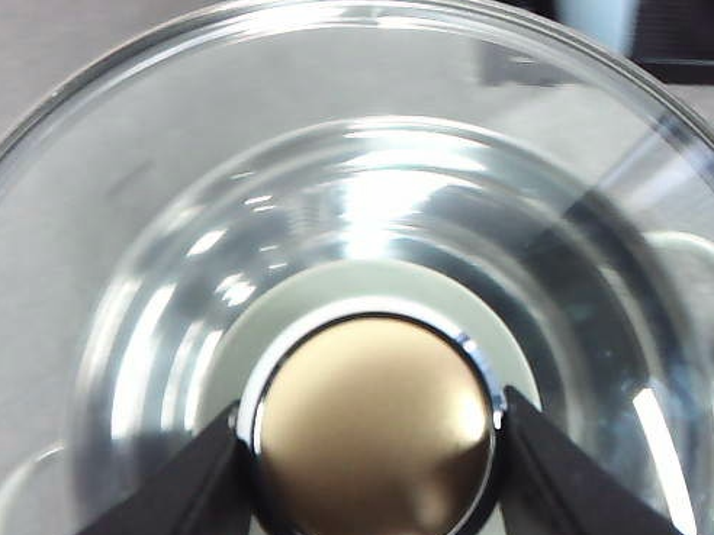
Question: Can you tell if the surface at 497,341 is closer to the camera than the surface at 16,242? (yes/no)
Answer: Yes

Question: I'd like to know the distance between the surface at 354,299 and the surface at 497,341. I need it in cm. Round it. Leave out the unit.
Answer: 3

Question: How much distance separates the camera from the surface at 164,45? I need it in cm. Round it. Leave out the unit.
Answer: 17

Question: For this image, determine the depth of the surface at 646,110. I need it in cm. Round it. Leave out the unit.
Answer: 17

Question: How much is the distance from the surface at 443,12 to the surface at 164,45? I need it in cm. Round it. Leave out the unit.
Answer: 7

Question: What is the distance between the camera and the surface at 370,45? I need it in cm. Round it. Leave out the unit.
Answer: 40

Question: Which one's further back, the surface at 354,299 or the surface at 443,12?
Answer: surface at 443,12

